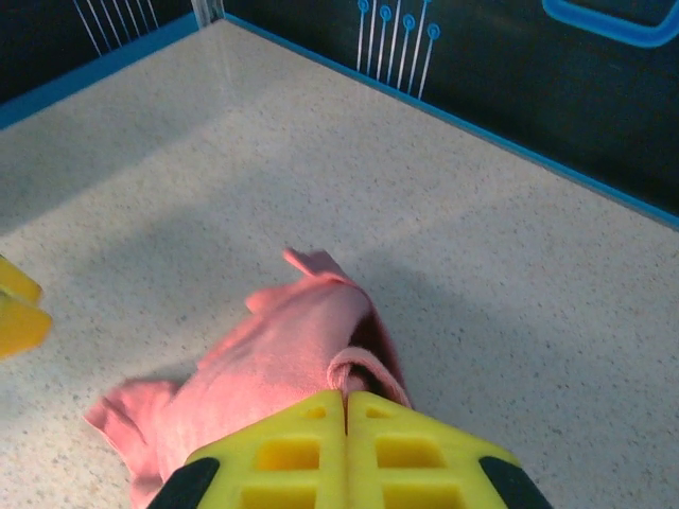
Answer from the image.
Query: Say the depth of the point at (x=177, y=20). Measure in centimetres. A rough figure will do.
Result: It's about 71 cm away.
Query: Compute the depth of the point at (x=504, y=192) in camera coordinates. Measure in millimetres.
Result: 480 mm, roughly.
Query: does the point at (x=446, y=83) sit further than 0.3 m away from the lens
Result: Yes.
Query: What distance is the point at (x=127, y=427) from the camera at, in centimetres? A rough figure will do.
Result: Approximately 32 cm.
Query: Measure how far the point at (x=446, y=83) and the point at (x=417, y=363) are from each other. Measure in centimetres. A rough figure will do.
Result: Close to 39 cm.
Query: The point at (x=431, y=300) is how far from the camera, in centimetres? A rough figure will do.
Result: Roughly 40 cm from the viewpoint.
